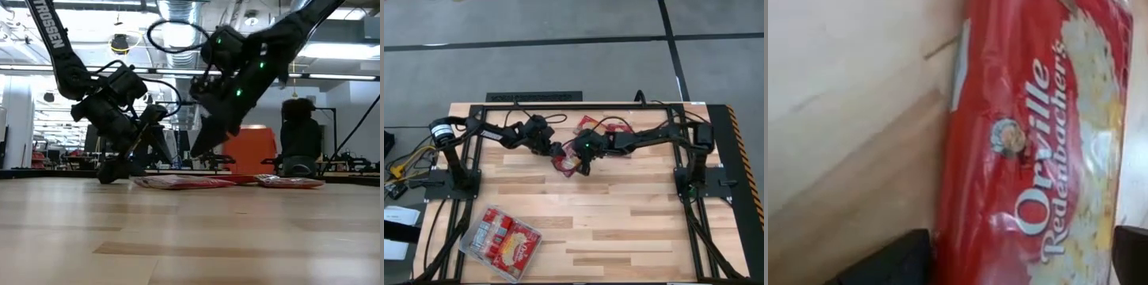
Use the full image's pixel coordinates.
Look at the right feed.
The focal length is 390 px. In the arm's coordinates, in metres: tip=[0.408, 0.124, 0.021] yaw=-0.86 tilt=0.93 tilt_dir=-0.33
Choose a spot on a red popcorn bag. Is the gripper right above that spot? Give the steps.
Red popcorn bag: pixel (1032, 199)
Spot straight below the gripper: (1012, 247)
Gap right in the picture ≈ 0.008 m
Gap up in the picture ≈ 0.013 m
Picture right, in the arm's axes = (cos(yaw), sin(yaw)) = (cos(-0.86), sin(-0.86)) = (0.652, -0.758)
Picture up, in the arm's axes = (-sin(yaw), cos(yaw)) = (0.758, 0.652)
Move = gap right × picture right + gap up × picture up = 0.008 × (0.652, -0.758) + 0.013 × (0.758, 0.652) = (0.015, 0.002) m
Goal = tip + move = (0.408, 0.124) + (0.015, 0.002) = (0.423, 0.126) m
Distance to move = √(0.015² + 0.002²) = 0.015 m
Lined up (within 0.02 m)? 0.015 < 0.02, so yes
